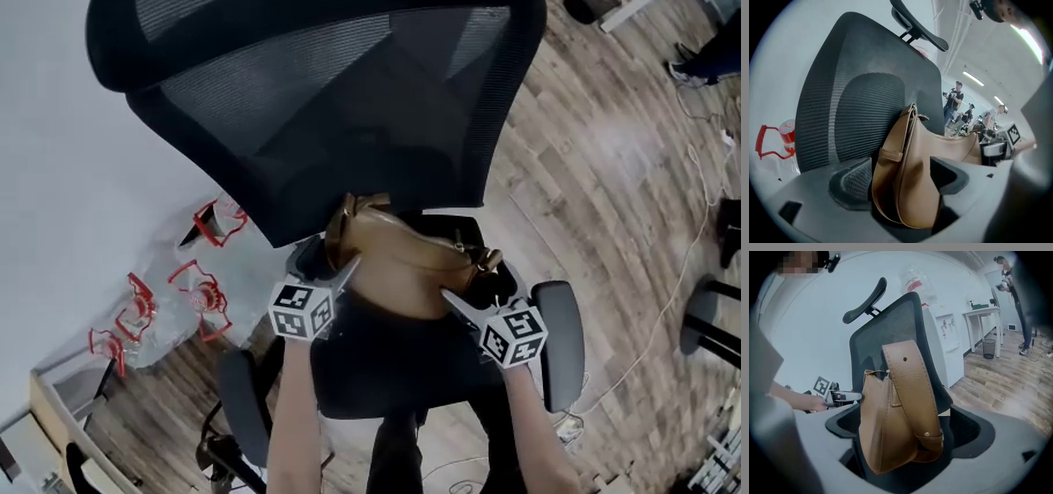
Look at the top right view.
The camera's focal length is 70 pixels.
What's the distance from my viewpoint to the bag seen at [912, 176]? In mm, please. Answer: Looks like 84 millimetres.
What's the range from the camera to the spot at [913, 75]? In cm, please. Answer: Estimated at 21.0 centimetres.
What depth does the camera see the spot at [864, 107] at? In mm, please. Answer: Depth: 109 millimetres.
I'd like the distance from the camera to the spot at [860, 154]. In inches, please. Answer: The spot at [860, 154] sits about 3.9 inches away.
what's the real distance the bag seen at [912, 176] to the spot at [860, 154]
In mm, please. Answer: About 85 millimetres, straight-line.
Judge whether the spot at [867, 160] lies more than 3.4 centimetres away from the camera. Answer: Yes.
